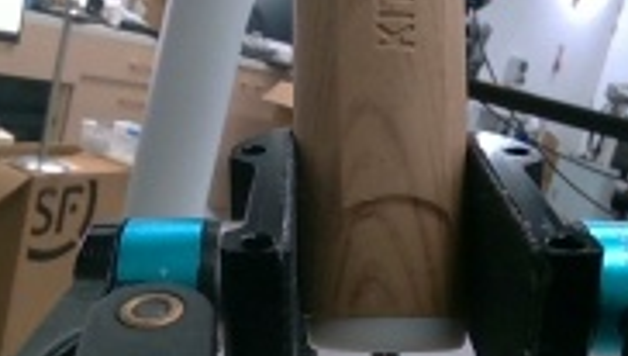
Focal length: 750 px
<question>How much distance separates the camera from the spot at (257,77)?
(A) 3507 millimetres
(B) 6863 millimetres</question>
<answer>(A) 3507 millimetres</answer>
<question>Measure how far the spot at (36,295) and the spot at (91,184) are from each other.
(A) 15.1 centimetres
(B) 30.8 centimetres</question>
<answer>(B) 30.8 centimetres</answer>
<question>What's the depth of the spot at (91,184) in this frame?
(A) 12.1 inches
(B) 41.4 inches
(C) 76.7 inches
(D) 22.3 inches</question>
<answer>(C) 76.7 inches</answer>
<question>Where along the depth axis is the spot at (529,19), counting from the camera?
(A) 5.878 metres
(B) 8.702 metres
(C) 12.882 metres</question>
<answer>(A) 5.878 metres</answer>
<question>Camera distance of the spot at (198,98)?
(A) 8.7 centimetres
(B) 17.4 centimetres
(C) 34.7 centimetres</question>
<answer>(B) 17.4 centimetres</answer>
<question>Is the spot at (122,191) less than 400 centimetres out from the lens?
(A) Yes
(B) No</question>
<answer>(A) Yes</answer>
